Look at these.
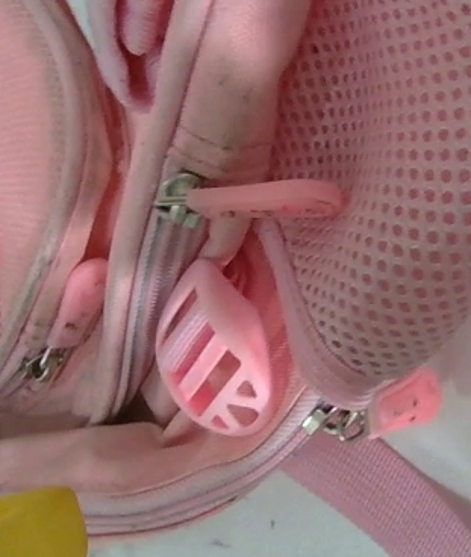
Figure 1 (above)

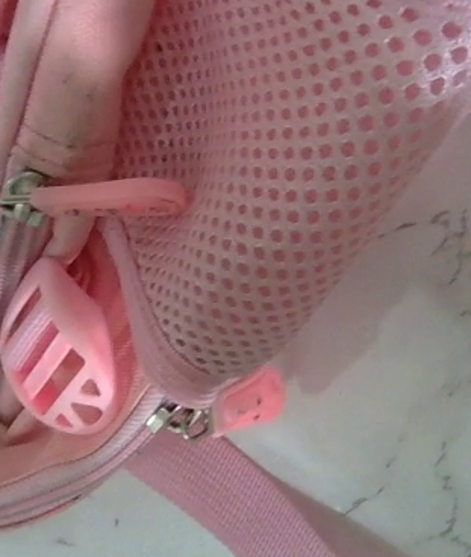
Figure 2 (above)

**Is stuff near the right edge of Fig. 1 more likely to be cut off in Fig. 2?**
No

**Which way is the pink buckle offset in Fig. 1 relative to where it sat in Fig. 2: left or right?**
Right

